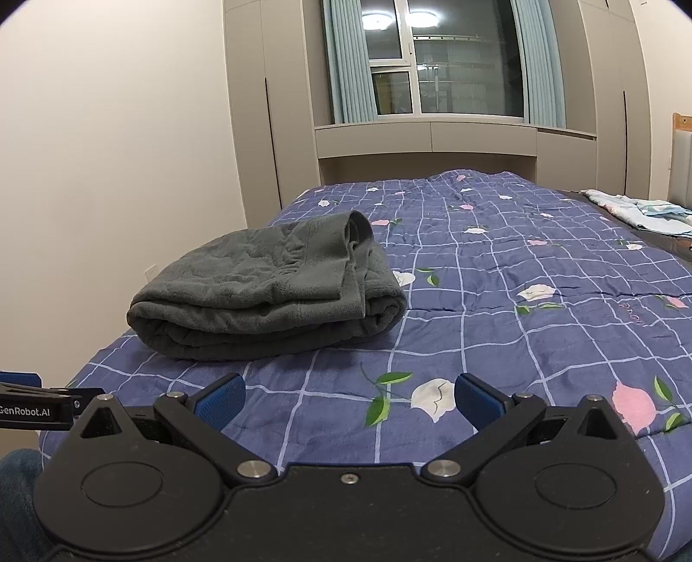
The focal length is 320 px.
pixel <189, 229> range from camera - 58in.
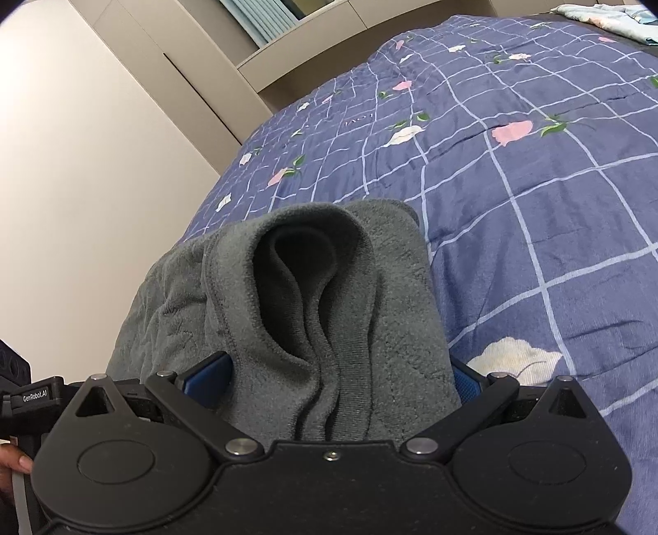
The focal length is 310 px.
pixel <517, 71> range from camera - 11in.
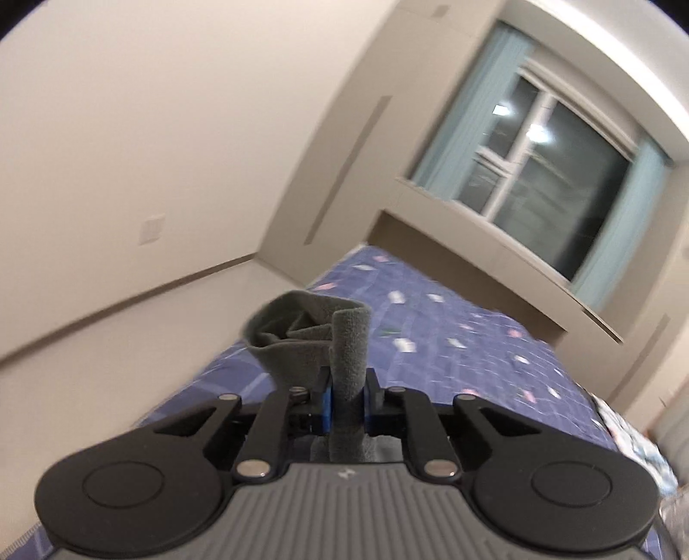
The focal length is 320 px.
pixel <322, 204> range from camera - 69in.
